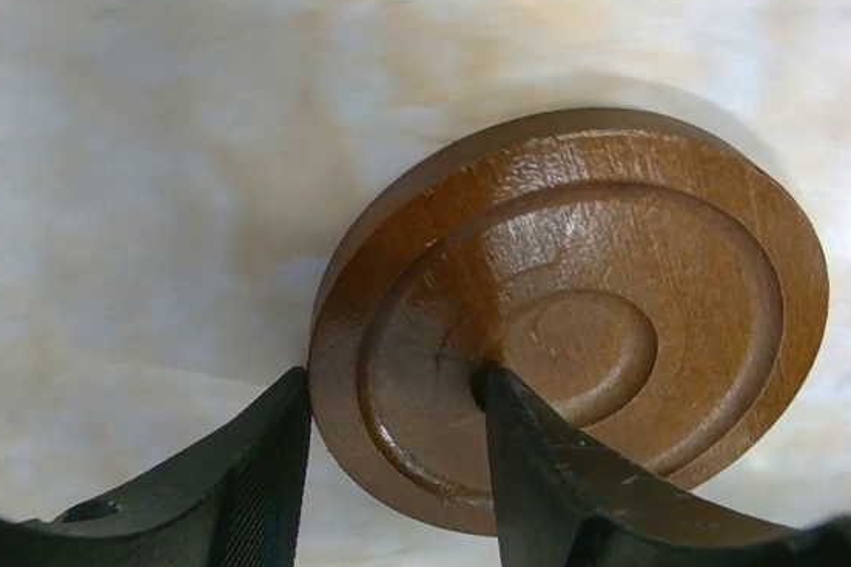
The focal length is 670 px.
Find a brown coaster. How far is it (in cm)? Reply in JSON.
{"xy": [589, 253], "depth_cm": 12.6}
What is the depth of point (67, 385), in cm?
14.8
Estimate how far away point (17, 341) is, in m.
0.141
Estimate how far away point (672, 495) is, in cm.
8.0
